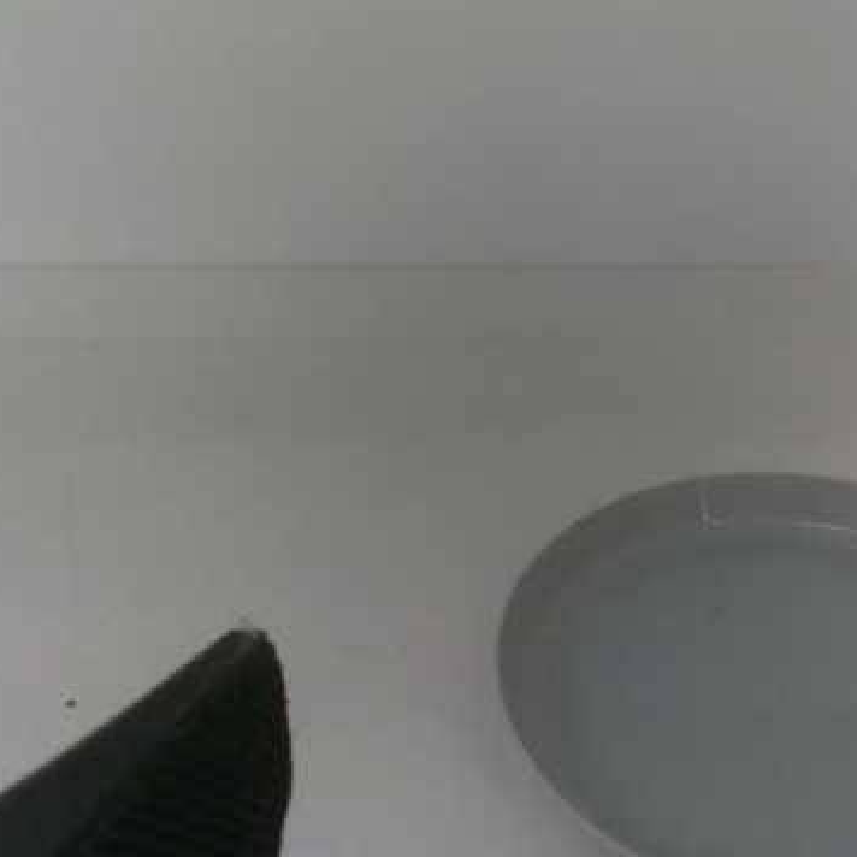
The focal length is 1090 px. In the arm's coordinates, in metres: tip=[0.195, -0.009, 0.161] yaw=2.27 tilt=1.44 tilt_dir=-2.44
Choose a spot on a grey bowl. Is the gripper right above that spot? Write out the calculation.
Grey bowl: pixel (814, 641)
Where the gripper would land: below the picture
Gap right in the picture ≈ 0.075 m
Gap up in the picture ≈ 0.196 m
Picture right, in the arm's axes = (cos(yaw), sin(yaw)) = (cos(2.27), sin(2.27)) = (-0.644, 0.765)
Picture up, in the arm's axes = (-sin(yaw), cos(yaw)) = (-0.765, -0.644)
Move = gap right × picture right + gap up × picture up = 0.075 × (-0.644, 0.765) + 0.196 × (-0.765, -0.644) = (-0.198, -0.069) m
Target = tip + move = (0.195, -0.009) + (-0.198, -0.069) = (-0.003, -0.078) m
Length of the move = √((-0.198)² + (-0.069)²) = 0.210 m
Lined up (within 0.02 m)? 0.210 ≥ 0.02, so no
